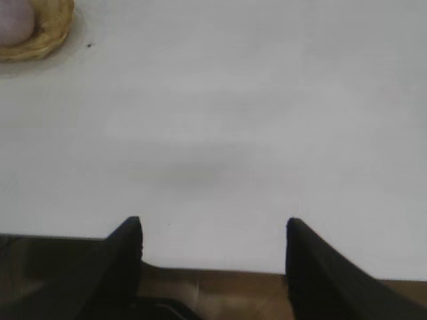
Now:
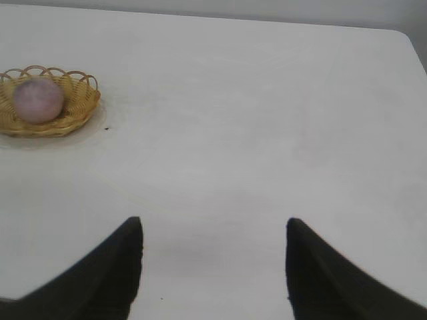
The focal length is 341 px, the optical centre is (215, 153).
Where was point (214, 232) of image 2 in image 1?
[216, 153]
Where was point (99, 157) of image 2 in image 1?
[85, 80]
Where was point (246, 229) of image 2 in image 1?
[249, 148]
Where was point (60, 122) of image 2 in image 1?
[35, 42]
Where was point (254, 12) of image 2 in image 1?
out of view
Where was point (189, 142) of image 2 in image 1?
[182, 55]
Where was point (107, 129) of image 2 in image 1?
[89, 45]
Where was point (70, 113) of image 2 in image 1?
[45, 30]
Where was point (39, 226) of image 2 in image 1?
[34, 159]
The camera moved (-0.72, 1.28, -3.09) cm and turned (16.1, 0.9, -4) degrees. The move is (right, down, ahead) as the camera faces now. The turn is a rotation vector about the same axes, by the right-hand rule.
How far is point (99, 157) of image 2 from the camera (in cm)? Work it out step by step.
Same point in image 1: (85, 80)
Lens distortion: small
Without the rotation = (85, 80) rotated by (-16.1, -0.9, 4) degrees = (84, 168)
Shift in x = 84 - 99 = -15 px
Pixels from centre = 84 - 215 = -131 px
Depth = (focal length * move right - pixels from centre * move ahead) / shift = (341 * (-0.72) - (-131) * (-3.09)) / (-15) = (-245.52 - 404.79) / (-15) = -650.31 / (-15) = 43.4 cm
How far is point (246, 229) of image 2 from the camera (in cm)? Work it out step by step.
Same point in image 1: (249, 148)
Lens distortion: small
Without the rotation = (249, 148) rotated by (-16.1, -0.9, 4) degrees = (242, 248)
Shift in y = 248 - 229 = 19 px
Pixels from centre = 248 - 153 = 95 px
Depth = (focal length * move down - pixels from centre * move ahead) / shift = (341 * 1.28 - 95 * (-3.09)) / 19 = (436.48 - (-293.55)) / 19 = 730.03 / 19 = 38.4 cm
